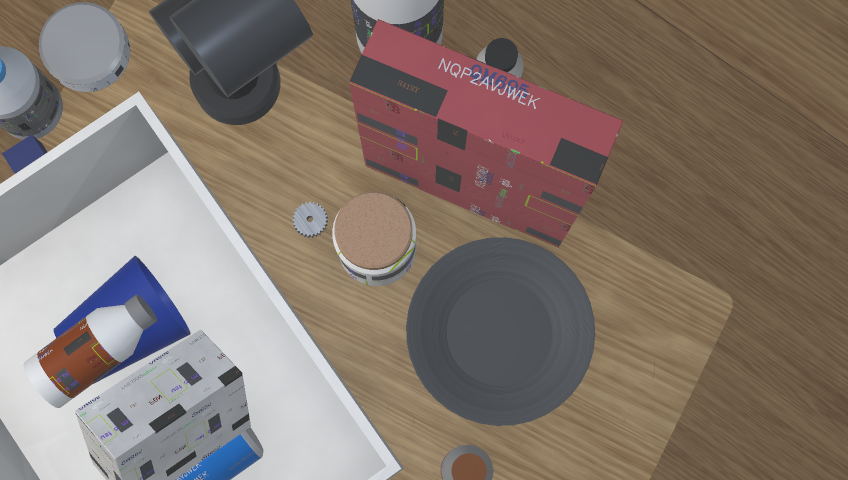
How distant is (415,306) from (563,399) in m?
0.167

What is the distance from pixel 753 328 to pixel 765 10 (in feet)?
2.830

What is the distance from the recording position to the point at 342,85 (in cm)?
134.7

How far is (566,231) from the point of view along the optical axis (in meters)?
1.228

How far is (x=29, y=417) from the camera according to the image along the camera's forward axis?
50.70 inches

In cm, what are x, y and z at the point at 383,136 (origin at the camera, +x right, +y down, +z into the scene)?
(-3.6, -9.1, 116.9)

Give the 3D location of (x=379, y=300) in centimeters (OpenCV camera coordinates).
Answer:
(-4.4, 5.9, 131.0)

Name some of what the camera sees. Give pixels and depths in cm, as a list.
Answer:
- plate (500, 331): 130.1 cm
- jar (375, 238): 121.3 cm

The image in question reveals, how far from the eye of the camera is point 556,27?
4.451 ft

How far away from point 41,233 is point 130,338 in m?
0.196

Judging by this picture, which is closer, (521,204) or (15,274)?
(521,204)

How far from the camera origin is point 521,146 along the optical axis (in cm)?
102.9

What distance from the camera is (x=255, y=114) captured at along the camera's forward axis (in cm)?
131.7

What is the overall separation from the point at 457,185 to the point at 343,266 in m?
0.146

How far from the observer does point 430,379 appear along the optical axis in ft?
4.187

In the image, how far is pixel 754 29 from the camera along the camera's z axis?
2.019m

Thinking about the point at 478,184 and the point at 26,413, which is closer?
the point at 478,184
